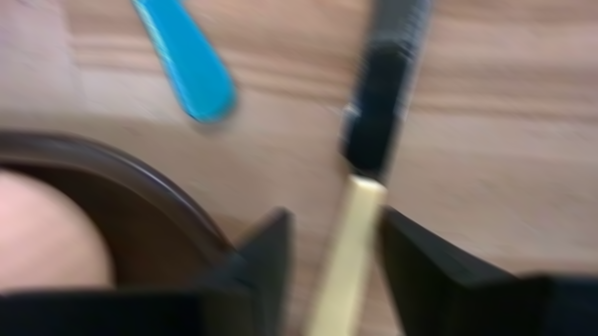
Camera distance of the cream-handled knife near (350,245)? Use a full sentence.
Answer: The camera sees the cream-handled knife near (350,245) at a depth of 10.9 centimeters.
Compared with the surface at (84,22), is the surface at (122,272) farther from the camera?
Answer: yes
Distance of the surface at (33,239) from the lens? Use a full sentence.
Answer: Looking through the camera, the surface at (33,239) is about 10.3 centimeters away.
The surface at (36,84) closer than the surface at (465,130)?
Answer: no
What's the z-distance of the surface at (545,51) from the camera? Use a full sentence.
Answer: From where the picture was taken, the surface at (545,51) is about 8.4 centimeters away.
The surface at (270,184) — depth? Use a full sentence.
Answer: The distance between the lens and the surface at (270,184) is 11.2 centimeters.
